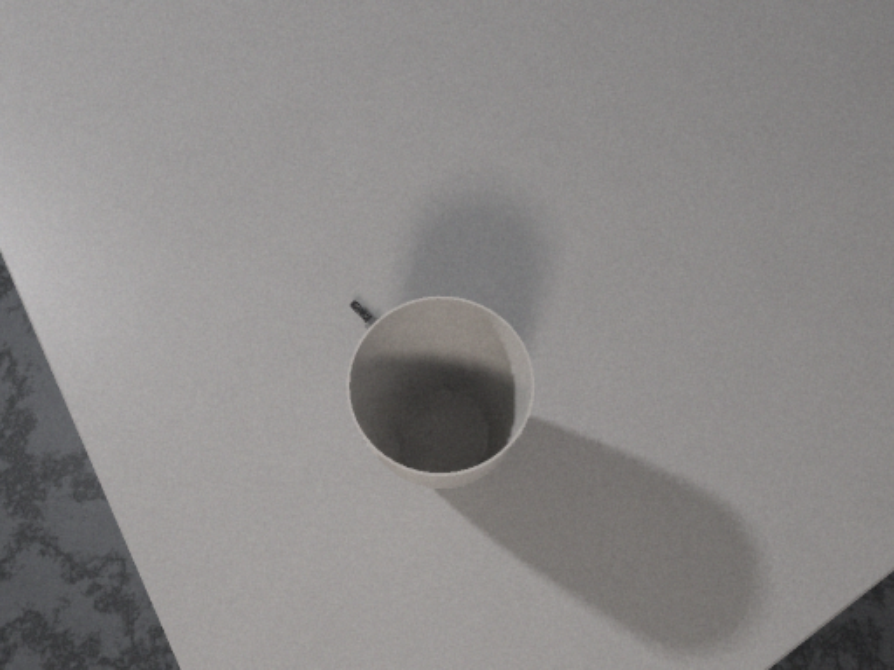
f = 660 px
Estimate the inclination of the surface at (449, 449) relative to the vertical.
90°

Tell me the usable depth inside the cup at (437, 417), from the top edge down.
11cm

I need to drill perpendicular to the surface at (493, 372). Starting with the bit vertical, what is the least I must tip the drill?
82°

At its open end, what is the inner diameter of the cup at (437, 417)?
8cm

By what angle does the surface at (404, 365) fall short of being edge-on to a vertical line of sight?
9°

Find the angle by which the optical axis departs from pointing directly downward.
21°

